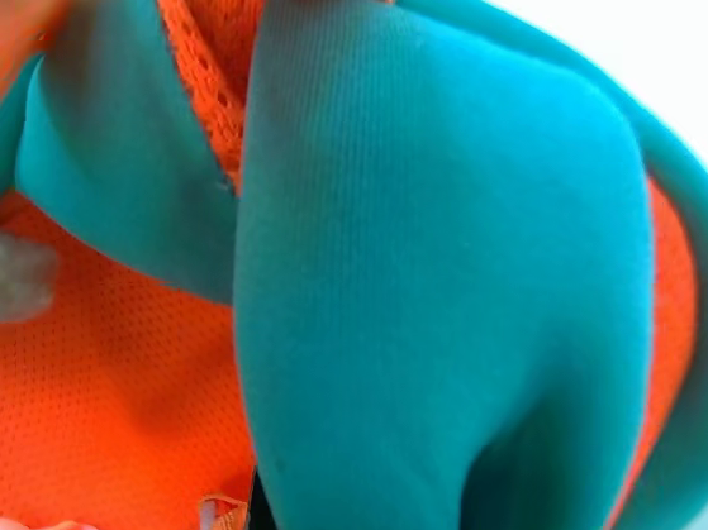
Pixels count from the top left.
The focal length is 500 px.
pixel column 132, row 428 distance to camera:
11.4 centimetres
pixel column 126, row 300 camera depth:
10.6 centimetres
more distant of pixel column 142, row 461 / pixel column 218, row 14:
pixel column 142, row 461
pixel column 52, row 462 or pixel column 207, row 75 in front:
pixel column 207, row 75
range to pixel column 486, row 452:
6.3 centimetres
estimated 3D distance, pixel column 52, row 462 to pixel column 486, row 452:
10.4 centimetres
